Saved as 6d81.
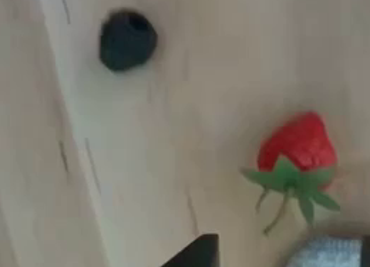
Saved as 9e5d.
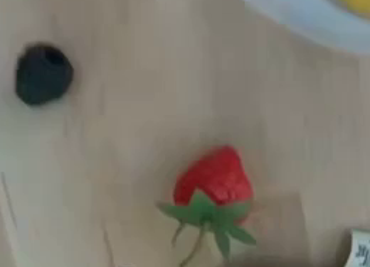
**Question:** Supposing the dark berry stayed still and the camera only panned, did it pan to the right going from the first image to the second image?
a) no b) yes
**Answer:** b

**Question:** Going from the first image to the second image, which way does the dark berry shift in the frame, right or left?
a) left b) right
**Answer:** a

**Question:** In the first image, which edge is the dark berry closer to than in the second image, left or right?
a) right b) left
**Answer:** a

